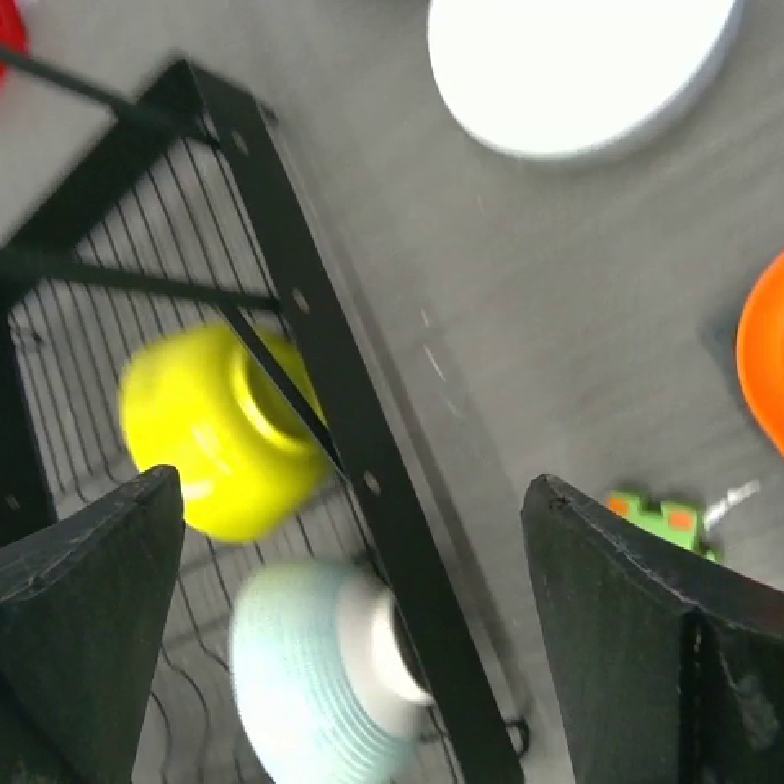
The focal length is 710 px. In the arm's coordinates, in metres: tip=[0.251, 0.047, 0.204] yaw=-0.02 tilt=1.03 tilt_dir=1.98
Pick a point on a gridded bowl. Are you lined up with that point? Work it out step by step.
Gridded bowl: at (332, 701)
Spot straight below the gripper: (611, 451)
Error right in the picture ~ -0.081 m
Error up in the picture ~ -0.097 m
Picture right, in the arm's axes = (cos(yaw), sin(yaw)) = (cos(-0.02), sin(-0.02)) = (1.000, -0.020)
Picture up, in the arm's axes = (-sin(yaw), cos(yaw)) = (0.020, 1.000)
Move = error right * picture right + error up * picture up = -0.081 * (1.000, -0.020) + (-0.097) * (0.020, 1.000) = (-0.083, -0.095) m
Target = tip + move = (0.251, 0.047) + (-0.083, -0.095) = (0.168, -0.048) m
Length of the move = sqrt((-0.083)**2 + (-0.095)**2) = 0.126 m
Lined up (within 0.02 m)? 0.126 >= 0.02, so no
